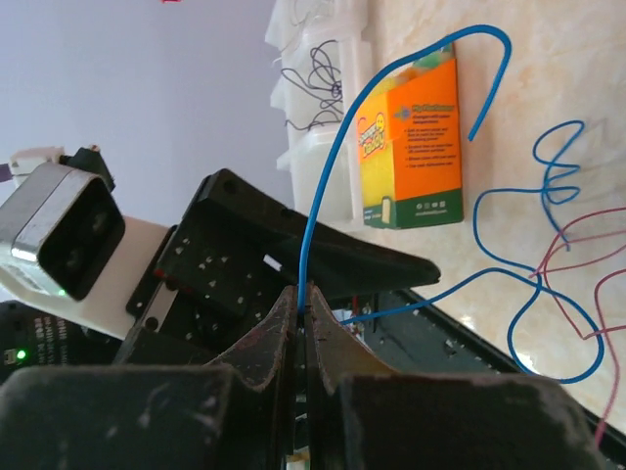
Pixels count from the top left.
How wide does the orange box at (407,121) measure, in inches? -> Close to 3.6 inches.
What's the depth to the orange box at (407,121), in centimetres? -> Approximately 31.2 centimetres.
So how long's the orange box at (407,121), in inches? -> 5.1 inches end to end.
